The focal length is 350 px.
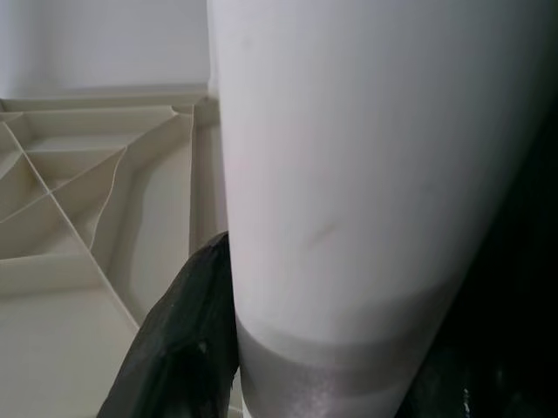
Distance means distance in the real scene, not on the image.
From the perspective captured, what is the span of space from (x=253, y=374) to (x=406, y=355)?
0.028 m

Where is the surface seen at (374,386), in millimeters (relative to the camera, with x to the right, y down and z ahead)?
(16, 31, 60)

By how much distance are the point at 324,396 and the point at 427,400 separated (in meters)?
0.017

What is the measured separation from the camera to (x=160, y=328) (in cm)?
5.9

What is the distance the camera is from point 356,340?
5.6cm

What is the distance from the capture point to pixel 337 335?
0.056m

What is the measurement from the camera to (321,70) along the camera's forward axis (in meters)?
0.053

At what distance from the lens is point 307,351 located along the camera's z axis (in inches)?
2.28

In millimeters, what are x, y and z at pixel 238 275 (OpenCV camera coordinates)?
(-7, 12, 61)

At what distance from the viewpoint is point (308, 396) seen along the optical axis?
0.062 m

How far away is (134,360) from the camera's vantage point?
0.192ft

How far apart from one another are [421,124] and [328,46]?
0.018m

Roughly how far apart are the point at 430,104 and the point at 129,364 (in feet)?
0.207

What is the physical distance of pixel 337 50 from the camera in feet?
0.170

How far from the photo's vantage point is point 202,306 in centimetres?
6.2

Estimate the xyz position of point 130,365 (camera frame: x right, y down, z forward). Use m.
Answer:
(-0.025, 0.027, 0.059)

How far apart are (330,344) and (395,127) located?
0.035 meters
